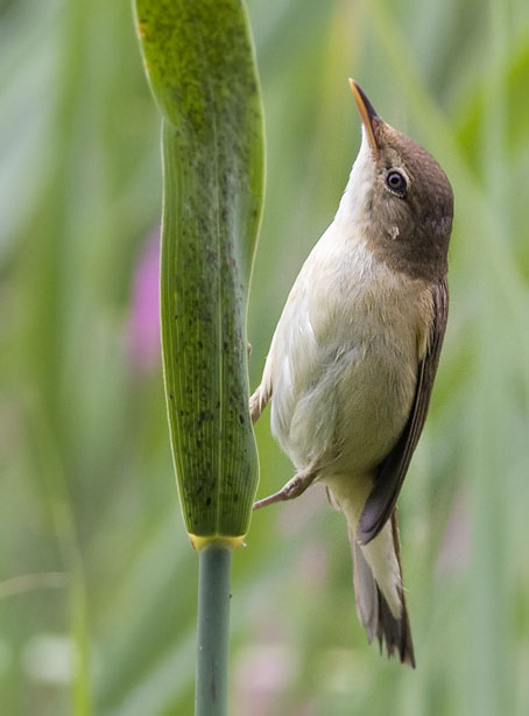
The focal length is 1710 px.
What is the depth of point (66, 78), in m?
0.478
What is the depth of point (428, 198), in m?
0.381
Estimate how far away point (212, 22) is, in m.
0.267
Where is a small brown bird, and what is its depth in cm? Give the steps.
Position in the image: (367, 356)
Edge pixels: (358, 85), (367, 636)
Size in the image = sqrt((367 - 358)**2 + (636 - 85)**2) = 551 px
True size ~ 12.0 cm
Depth = focal length * true size / size in the image = 1710 * 12.0 / 551 = 37.2 cm
